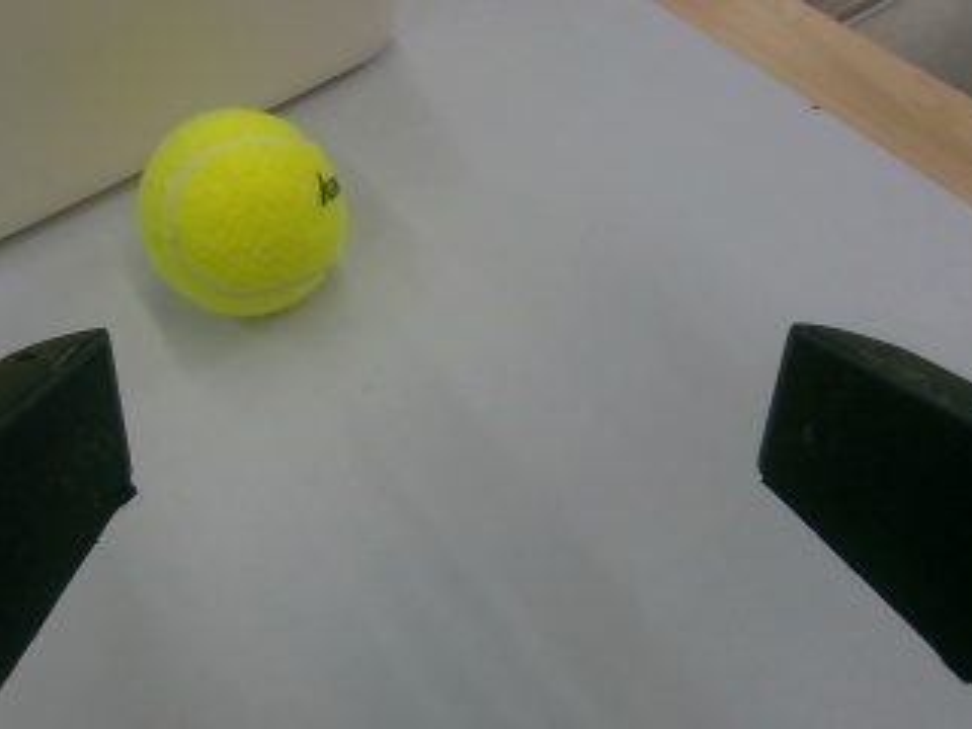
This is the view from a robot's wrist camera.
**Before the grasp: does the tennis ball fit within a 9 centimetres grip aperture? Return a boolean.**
true

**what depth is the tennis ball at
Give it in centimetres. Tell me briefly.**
The estimated depth of the tennis ball from the camera is 19.1 centimetres.

